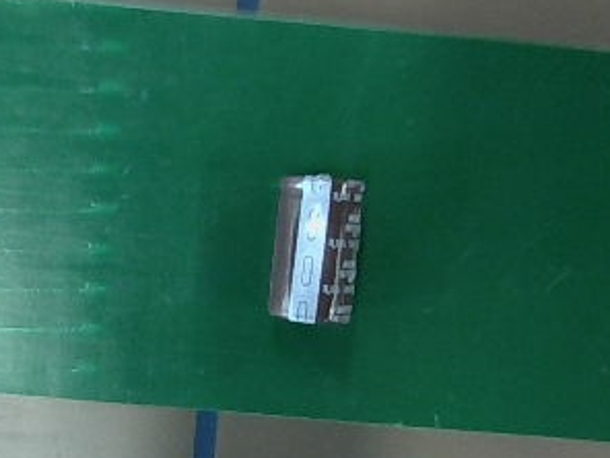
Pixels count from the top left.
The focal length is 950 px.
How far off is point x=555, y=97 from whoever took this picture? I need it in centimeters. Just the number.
38.2
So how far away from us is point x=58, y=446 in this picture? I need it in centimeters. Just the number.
42.4
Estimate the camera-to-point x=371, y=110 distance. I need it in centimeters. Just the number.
37.2
